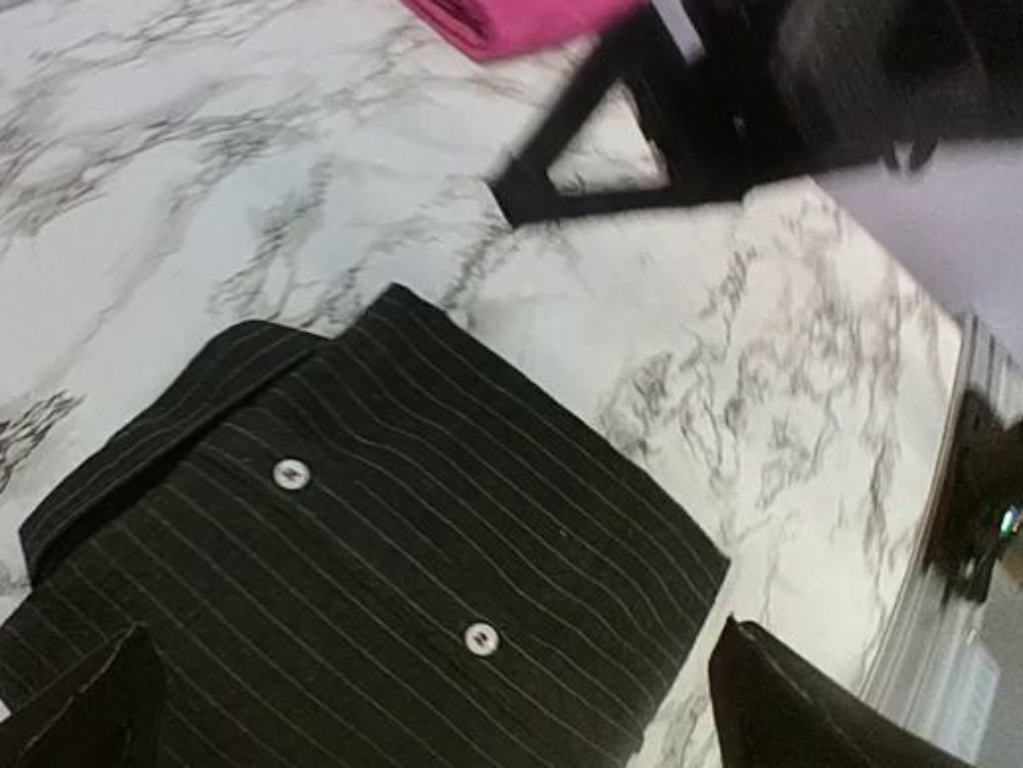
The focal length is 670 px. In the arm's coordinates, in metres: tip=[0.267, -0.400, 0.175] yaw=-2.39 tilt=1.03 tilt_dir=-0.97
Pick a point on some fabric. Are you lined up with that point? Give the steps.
Fabric: pixel (398, 576)
Spot straight below the gripper: (345, 698)
Offset right in the image ≈ 0.017 m
Offset up in the image ≈ 0.043 m
Image right, in the arm's axes = (cos(yaw), sin(yaw)) = (cos(-2.39), sin(-2.39)) = (-0.731, -0.683)
Image up, in the arm's axes = (-sin(yaw), cos(yaw)) = (0.683, -0.731)
Move = offset right × image right + offset up × image up = 0.017 × (-0.731, -0.683) + 0.043 × (0.683, -0.731) = (0.017, -0.043) m
New position = tip + move = (0.267, -0.400) + (0.017, -0.043) = (0.284, -0.443) m
Distance to move = √(0.017² + (-0.043)²) = 0.046 m
Lined up (within 0.02 m)? 0.046 ≥ 0.02, so no
